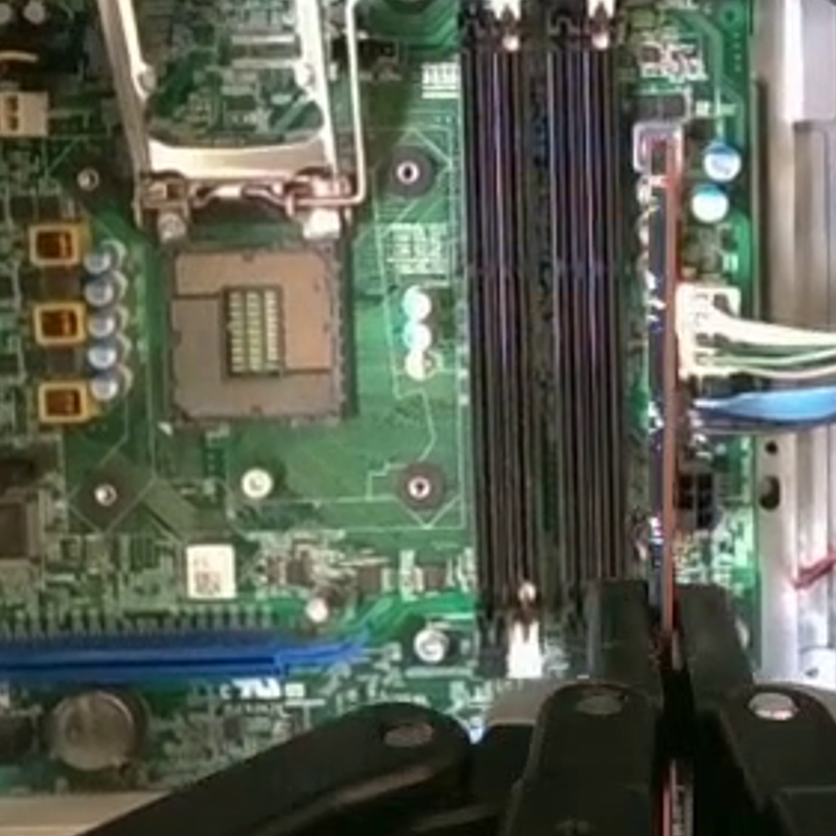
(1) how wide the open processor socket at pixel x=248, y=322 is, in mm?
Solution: 40 millimetres or so.
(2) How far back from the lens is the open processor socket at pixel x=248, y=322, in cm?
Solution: It's about 27.8 centimetres away.
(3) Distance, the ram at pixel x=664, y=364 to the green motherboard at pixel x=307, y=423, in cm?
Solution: Estimated: 8.7 centimetres.
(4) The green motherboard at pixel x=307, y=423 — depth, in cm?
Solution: The camera is 28.1 centimetres from the green motherboard at pixel x=307, y=423.
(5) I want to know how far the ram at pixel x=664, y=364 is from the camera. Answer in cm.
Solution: The ram at pixel x=664, y=364 sits about 26.7 centimetres away.
